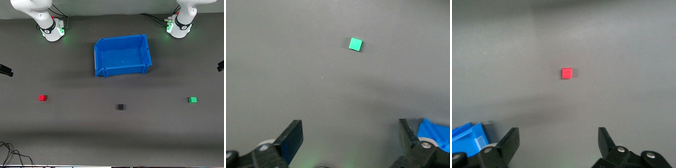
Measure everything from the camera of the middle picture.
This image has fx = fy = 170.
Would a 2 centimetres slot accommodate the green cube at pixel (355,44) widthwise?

Nope

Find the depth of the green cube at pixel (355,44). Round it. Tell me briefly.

Its depth is about 53 centimetres.

